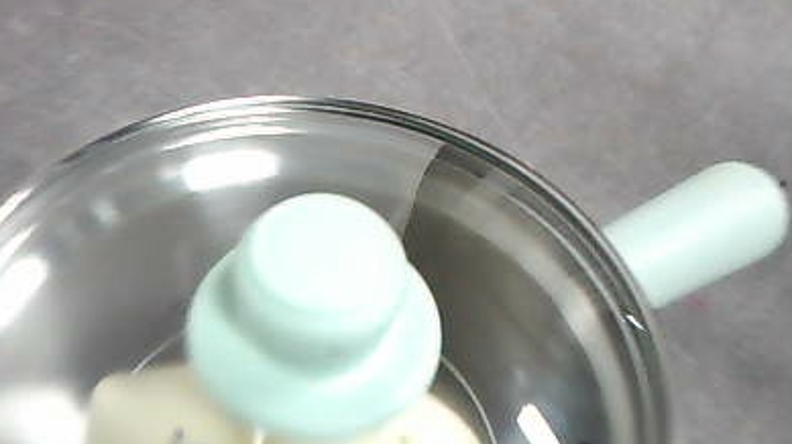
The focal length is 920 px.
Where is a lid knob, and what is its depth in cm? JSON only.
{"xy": [312, 322], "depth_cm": 15.7}
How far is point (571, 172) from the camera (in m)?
0.435
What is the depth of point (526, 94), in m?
0.461
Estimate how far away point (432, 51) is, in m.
0.471
